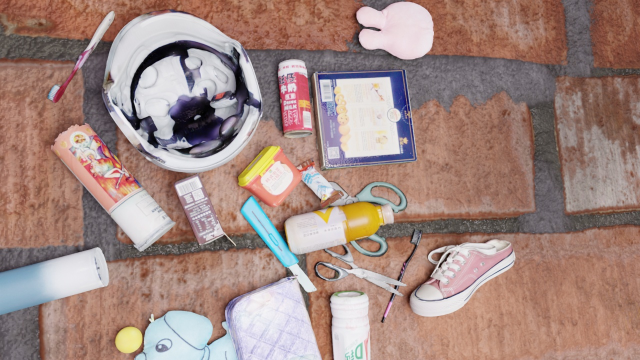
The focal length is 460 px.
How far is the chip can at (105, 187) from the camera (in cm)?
73.9
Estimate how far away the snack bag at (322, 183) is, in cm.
82.0
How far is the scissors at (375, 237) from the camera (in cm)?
85.4
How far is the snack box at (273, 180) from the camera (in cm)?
79.5
